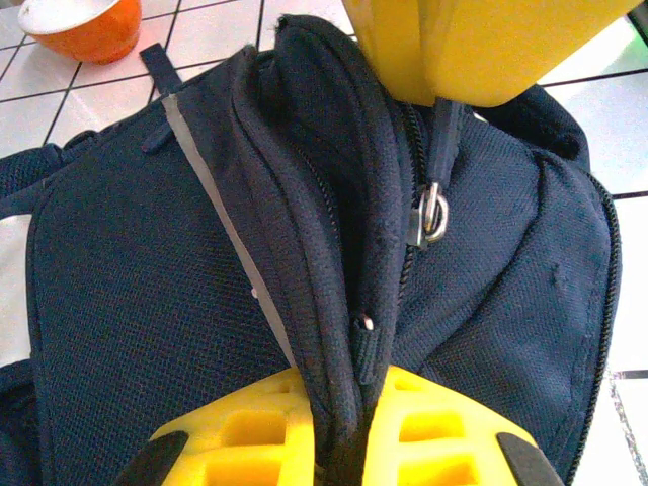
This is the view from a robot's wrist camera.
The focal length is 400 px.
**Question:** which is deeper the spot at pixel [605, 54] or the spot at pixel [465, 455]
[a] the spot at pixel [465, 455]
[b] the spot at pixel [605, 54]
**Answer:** [b] the spot at pixel [605, 54]

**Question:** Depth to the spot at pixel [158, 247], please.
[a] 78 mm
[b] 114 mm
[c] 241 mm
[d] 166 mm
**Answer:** [d] 166 mm

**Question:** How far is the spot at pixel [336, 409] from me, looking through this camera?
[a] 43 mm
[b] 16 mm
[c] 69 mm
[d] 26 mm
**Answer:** [c] 69 mm

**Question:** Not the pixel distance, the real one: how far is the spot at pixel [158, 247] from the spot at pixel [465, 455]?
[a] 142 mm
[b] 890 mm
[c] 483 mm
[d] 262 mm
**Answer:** [a] 142 mm

